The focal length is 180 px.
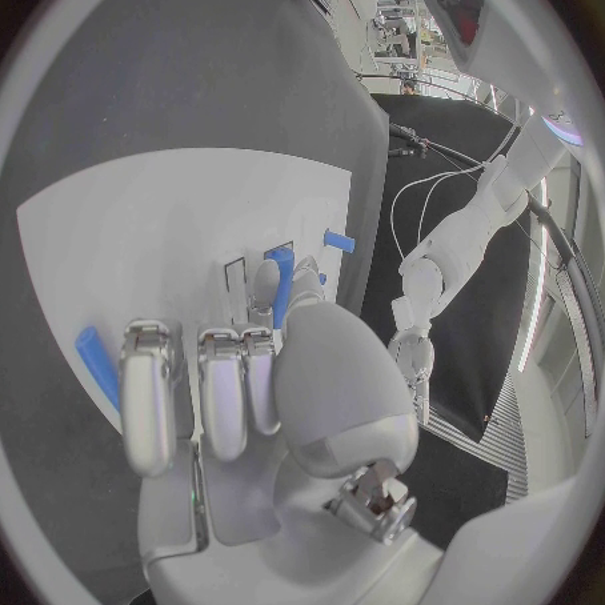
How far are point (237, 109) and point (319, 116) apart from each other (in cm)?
12.6

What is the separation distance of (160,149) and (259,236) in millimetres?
97

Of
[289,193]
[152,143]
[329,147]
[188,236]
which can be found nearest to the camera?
[152,143]

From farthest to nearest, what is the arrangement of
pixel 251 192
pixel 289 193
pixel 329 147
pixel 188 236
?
pixel 329 147
pixel 289 193
pixel 251 192
pixel 188 236

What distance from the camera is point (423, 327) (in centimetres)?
28.7

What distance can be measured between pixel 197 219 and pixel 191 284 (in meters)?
0.04

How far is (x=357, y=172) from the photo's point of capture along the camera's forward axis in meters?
0.32

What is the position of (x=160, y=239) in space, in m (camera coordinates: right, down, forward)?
(-0.084, -0.030, 0.084)

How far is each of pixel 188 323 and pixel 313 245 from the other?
0.17m

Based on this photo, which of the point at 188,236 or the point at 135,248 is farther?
the point at 188,236

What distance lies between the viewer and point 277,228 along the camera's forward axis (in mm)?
171

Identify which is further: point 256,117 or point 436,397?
point 436,397

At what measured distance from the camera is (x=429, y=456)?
0.71 m

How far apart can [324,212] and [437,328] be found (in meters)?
0.90

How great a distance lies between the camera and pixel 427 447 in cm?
75.5

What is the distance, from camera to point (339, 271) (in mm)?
366

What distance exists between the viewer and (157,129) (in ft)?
0.21

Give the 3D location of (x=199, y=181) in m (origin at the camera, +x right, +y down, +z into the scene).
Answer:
(-0.066, -0.063, 0.095)

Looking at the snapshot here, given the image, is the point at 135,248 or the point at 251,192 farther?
the point at 251,192

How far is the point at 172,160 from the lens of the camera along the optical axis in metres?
0.08

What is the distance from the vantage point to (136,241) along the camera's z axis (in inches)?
2.83

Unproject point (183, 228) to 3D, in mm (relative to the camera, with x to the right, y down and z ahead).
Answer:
(-75, -38, 95)
